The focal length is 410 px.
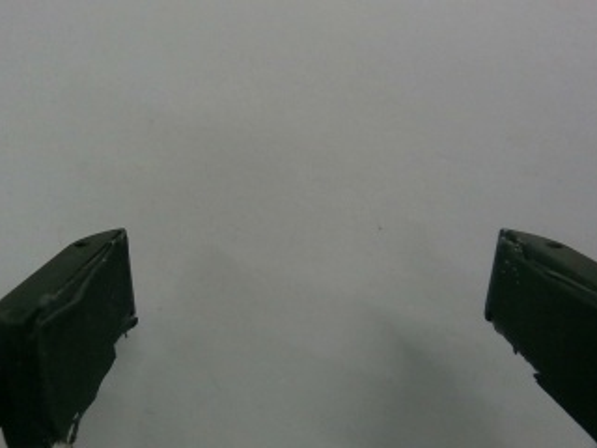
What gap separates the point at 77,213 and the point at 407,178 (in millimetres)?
119

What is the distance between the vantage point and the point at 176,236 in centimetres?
13.2

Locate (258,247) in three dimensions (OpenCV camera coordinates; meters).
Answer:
(-0.014, 0.008, 0.135)

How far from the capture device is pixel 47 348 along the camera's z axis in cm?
5.9

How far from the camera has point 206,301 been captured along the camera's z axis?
12.3cm

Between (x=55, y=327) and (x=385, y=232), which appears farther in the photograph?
(x=385, y=232)

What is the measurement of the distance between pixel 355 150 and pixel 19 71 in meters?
0.138

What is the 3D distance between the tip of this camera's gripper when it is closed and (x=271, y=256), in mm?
24

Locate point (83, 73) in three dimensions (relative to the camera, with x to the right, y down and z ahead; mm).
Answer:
(-88, -61, 160)

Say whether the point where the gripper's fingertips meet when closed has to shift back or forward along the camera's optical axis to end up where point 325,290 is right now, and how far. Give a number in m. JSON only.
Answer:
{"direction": "forward", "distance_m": 0.019}

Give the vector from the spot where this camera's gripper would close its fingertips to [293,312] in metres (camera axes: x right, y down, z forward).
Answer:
(-0.003, 0.021, 0.014)

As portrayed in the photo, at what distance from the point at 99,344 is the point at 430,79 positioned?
17.2cm

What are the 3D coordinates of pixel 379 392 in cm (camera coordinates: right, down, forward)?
(2.3, 4.9, 11.9)

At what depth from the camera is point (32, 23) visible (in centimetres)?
16.9

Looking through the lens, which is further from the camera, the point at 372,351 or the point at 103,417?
the point at 372,351

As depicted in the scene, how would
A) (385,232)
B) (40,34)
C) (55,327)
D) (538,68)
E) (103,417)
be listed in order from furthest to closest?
(538,68) > (40,34) > (385,232) > (103,417) > (55,327)

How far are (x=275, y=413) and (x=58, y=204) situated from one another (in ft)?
0.315

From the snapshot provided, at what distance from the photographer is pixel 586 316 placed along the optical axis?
68 mm

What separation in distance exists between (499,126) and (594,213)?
0.050 m

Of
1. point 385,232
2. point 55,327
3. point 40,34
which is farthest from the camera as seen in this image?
point 40,34

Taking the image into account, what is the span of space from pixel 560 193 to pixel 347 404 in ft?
0.391

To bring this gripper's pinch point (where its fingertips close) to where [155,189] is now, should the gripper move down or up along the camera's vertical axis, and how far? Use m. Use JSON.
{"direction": "up", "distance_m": 0.018}

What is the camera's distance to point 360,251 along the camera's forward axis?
0.140 m

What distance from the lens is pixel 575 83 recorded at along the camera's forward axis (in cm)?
19.9

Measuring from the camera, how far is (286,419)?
0.111 m

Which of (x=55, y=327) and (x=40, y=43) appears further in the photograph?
(x=40, y=43)

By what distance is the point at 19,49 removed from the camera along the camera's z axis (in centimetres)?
16.1
